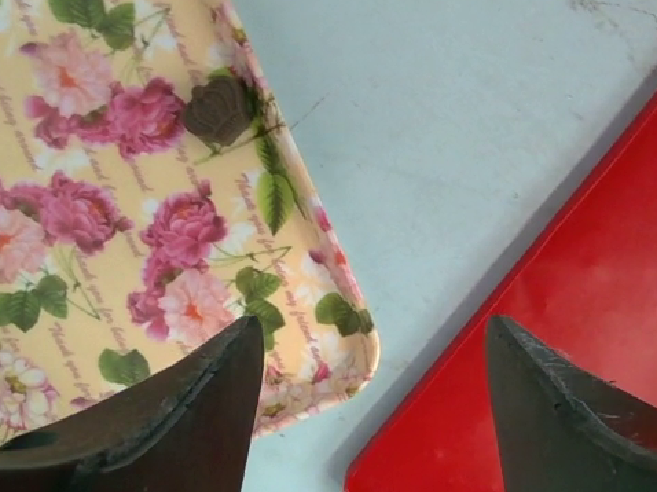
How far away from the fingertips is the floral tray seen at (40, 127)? 180 millimetres away.
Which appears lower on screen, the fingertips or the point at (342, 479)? In the shot, the point at (342, 479) appears lower than the fingertips.
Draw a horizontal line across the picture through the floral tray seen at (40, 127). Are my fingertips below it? Yes.
